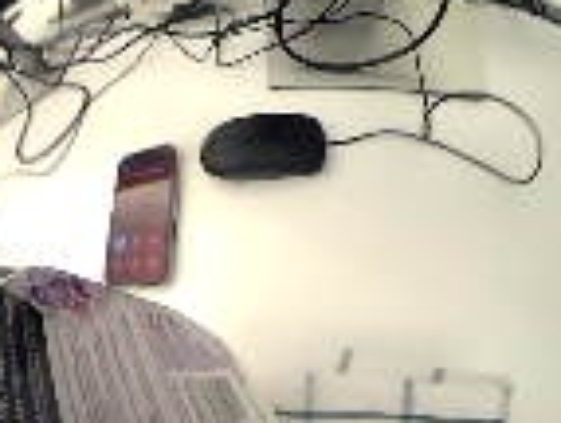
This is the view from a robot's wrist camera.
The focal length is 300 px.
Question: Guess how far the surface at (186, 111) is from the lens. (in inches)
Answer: about 13.0 inches

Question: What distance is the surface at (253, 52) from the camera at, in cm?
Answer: about 35.0 centimeters

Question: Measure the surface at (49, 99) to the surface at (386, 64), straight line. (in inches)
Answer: about 21.1 inches

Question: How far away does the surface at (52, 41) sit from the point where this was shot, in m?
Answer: about 0.510 meters

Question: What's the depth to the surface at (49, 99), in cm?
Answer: about 42.0 centimeters

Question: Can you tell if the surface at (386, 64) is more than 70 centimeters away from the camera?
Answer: no

